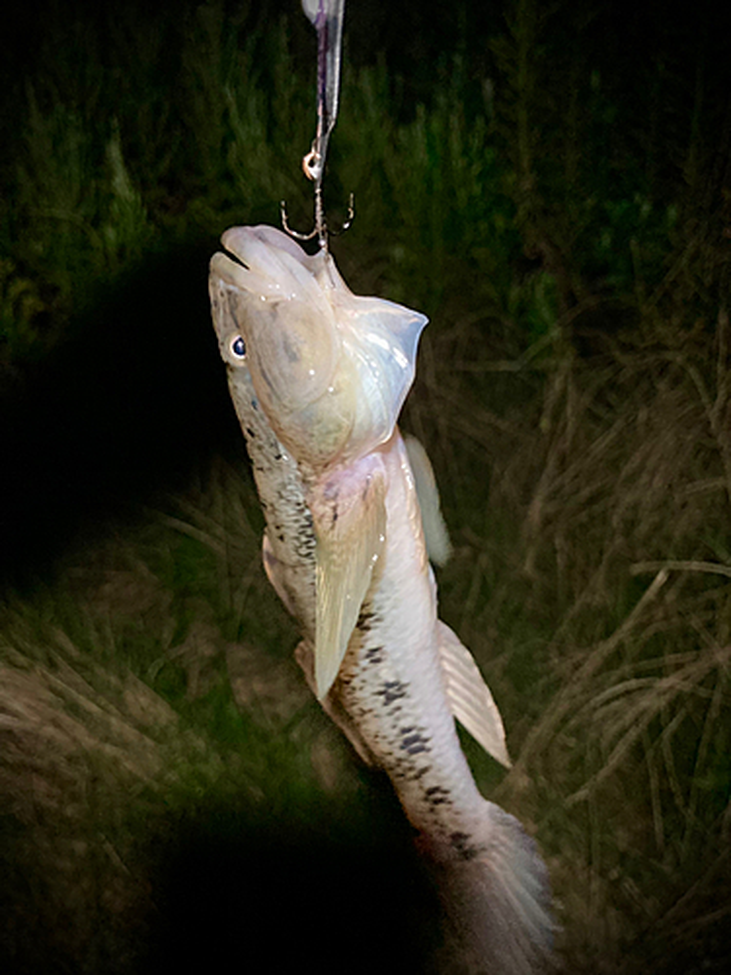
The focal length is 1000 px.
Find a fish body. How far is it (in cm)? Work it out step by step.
Location: (369, 568)
Opposite edges: (252, 229), (509, 972)
Apparent size = sqrt((509 - 252)^2 + (972 - 229)^2) = 786 px
Real size ≈ 16.5 cm
Depth = focal length * real size / apparent size = 1000 * 16.5 / 786 = 21.0 cm
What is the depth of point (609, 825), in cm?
29.2
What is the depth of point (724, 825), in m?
0.284
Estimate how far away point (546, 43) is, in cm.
27.0
